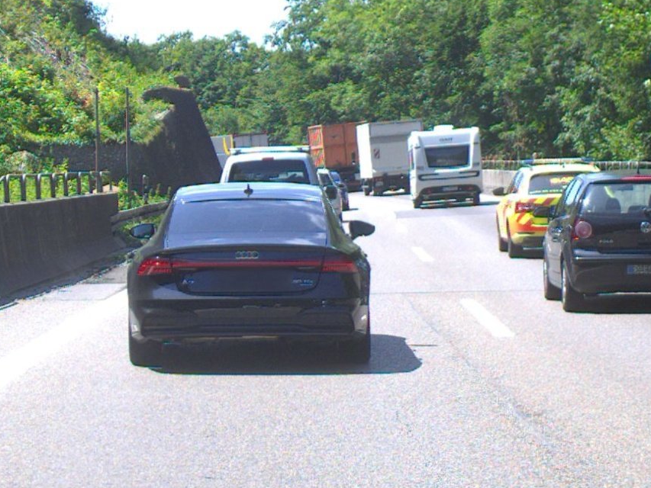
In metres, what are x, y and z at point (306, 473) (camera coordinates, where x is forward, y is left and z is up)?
(13.41, 0.10, -1.16)

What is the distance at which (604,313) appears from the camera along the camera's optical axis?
86.9 ft

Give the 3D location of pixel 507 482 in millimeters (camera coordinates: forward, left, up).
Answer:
(12973, -893, -1166)

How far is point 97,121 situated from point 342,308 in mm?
48536

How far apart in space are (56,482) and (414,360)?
28.7ft

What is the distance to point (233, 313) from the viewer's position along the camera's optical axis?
19.0m

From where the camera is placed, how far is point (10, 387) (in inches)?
737

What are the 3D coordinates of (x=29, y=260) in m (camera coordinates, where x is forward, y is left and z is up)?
(34.29, 3.90, -0.21)

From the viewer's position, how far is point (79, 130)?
68789 millimetres

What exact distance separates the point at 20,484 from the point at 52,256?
2371 centimetres

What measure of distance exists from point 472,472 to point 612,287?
13.1 meters

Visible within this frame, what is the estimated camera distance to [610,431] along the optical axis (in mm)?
15371

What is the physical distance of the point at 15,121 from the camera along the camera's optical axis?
6172cm

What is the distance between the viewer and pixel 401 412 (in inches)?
662

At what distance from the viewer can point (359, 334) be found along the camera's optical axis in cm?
1913

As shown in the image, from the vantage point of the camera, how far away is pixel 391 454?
14.3 meters

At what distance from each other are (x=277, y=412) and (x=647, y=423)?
2441 mm

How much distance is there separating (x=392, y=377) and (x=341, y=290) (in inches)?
32.9
